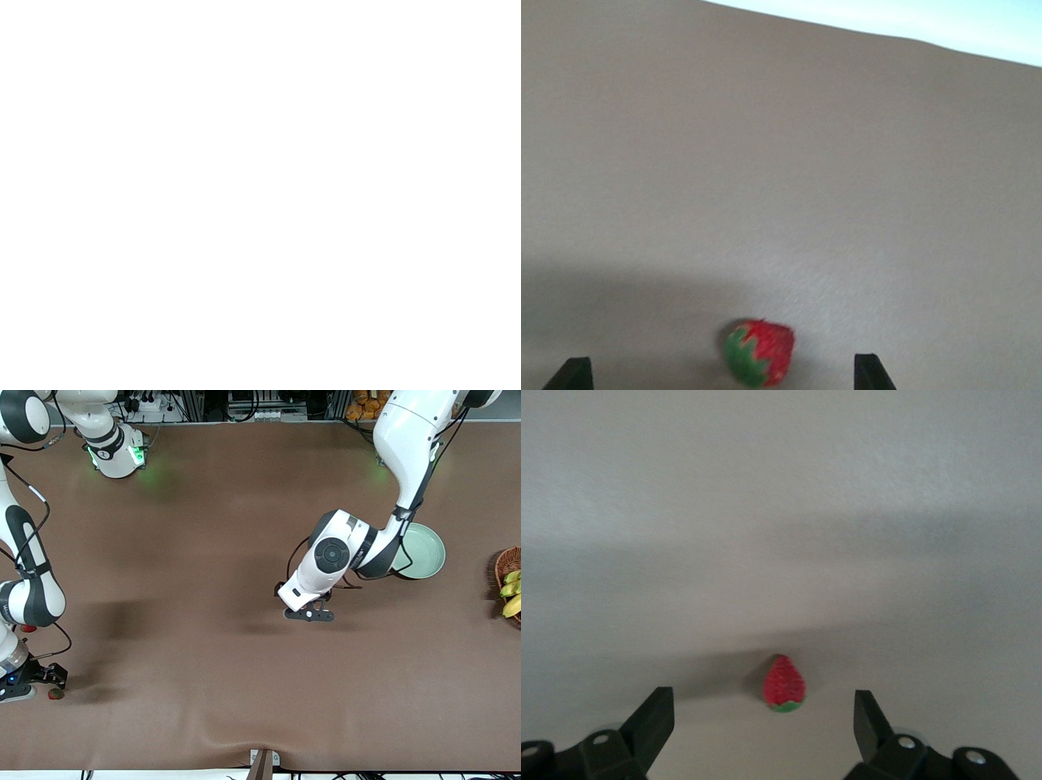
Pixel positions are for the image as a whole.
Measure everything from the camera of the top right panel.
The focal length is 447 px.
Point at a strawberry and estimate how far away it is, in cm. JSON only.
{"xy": [760, 352], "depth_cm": 20.2}
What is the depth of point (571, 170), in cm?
23.7
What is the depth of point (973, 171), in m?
0.255
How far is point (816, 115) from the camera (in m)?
0.255
